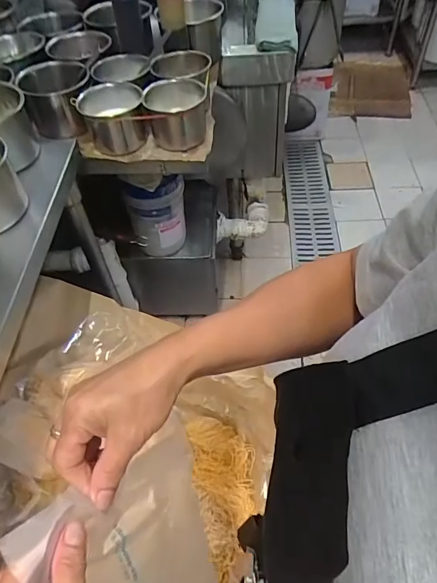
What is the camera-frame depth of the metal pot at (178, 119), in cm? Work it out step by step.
Edge pixels: (174, 79), (174, 151)
Real size across the view ~ 13.4 cm
Apparent size = 151 - 79 = 72 px
Focal length ~ 410 px
Depth = focal length * real size / apparent size = 410 * 13.4 / 72 = 76.3 cm
